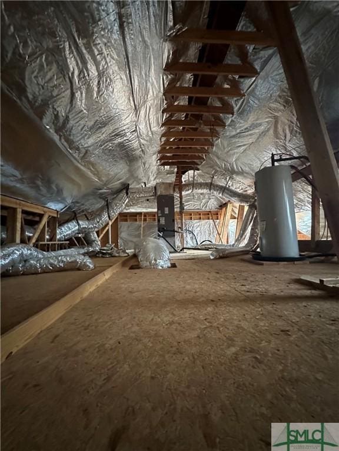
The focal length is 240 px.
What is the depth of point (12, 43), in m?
2.286
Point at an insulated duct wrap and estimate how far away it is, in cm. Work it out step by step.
Pixel: (50, 265)
Opposite edges: (6, 271), (92, 262)
Size in pixels = √((92 − 6)² + (271 − 262)²) = 86 px
Physical size ≈ 134.9 cm
Depth = focal length × physical size ÷ size in pixels = 240 × 134.9 ÷ 86 = 376.5 cm
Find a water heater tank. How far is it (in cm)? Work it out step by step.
Pixel: (276, 212)
Opposite edges: (272, 167), (280, 257)
Size in pixels = √((280 − 272)² + (257 − 167)²) = 90 px
Physical size ≈ 146.2 cm
Depth = focal length × physical size ÷ size in pixels = 240 × 146.2 ÷ 90 = 389.9 cm
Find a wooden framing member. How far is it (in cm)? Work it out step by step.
Pixel: (223, 36)
Opposite edges: (172, 36), (274, 41)
Size in pixels = √((274 − 172)² + (41 − 36)²) = 102 px
Physical size ≈ 118.7 cm
Depth = focal length × physical size ÷ size in pixels = 240 × 118.7 ÷ 102 = 279.3 cm
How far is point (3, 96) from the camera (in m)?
2.626
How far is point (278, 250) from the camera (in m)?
3.876
